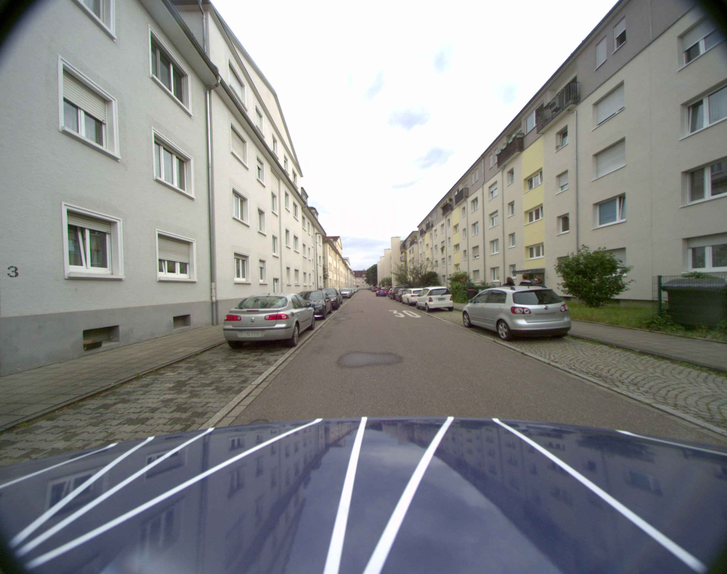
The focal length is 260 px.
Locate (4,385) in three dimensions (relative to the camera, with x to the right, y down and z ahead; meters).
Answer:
(-6.19, 1.65, 4.39)

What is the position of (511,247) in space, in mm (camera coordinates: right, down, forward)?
(12972, -3724, 22601)

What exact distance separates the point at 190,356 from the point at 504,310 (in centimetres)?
847

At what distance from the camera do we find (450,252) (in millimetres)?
37892

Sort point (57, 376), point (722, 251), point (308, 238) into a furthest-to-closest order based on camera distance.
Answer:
point (308, 238)
point (722, 251)
point (57, 376)

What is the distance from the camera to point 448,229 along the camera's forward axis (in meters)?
38.8

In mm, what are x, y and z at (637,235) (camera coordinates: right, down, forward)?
(12895, -2560, 12087)

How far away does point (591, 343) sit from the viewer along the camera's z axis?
689 centimetres

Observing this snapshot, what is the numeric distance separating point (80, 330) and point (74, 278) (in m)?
1.21

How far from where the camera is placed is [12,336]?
4.52 m

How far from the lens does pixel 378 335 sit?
8.92 m

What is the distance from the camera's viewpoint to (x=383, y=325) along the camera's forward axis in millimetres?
11401

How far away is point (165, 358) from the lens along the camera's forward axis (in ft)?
20.1

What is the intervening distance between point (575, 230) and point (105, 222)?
847 inches

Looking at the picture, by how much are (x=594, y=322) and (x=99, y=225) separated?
1500cm

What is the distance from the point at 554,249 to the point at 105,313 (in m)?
22.4

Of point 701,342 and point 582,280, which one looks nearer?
point 701,342

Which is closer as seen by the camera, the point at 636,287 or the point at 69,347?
the point at 69,347

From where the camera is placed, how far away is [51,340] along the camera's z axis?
508 cm

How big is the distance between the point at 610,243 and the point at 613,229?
700 mm

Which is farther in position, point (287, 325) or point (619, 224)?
point (619, 224)

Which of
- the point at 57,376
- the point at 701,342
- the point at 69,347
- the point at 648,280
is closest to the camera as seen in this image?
the point at 57,376

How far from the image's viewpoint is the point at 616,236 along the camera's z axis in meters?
13.1
